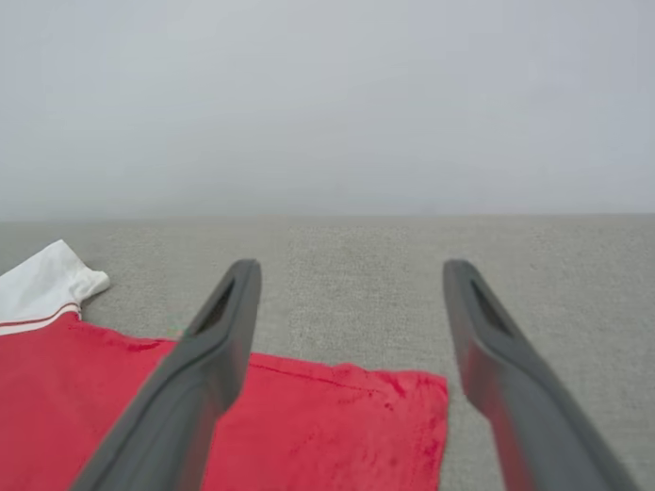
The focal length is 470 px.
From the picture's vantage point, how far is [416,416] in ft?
0.857

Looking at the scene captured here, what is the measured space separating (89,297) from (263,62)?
348 mm

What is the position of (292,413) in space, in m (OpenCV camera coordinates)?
(-0.021, 0.100, 0.274)

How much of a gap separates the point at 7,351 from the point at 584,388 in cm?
40.9

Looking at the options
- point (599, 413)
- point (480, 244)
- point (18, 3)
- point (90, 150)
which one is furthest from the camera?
point (90, 150)

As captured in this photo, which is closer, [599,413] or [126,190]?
[599,413]

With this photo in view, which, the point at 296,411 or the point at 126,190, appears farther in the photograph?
the point at 126,190

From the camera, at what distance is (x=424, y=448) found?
0.807 feet

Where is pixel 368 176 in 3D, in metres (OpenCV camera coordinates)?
(0.057, -0.098, 0.641)

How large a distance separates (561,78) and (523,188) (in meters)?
0.146

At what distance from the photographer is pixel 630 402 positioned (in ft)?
0.838

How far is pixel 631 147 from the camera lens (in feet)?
1.806

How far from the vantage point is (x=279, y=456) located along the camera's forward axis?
0.254 m

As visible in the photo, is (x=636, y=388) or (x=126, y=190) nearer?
(x=636, y=388)

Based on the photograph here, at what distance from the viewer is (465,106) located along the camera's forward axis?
56.3 centimetres

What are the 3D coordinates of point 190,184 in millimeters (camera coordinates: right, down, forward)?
(-206, -94, 701)

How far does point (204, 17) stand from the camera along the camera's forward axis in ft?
1.831

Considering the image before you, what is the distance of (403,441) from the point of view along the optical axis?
0.824 feet

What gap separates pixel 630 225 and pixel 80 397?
474 millimetres

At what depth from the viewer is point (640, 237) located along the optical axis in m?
0.395

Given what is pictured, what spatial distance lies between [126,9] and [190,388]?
0.629 meters

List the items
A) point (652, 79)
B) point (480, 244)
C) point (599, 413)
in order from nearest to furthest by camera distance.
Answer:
point (599, 413), point (480, 244), point (652, 79)

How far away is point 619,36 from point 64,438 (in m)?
0.631
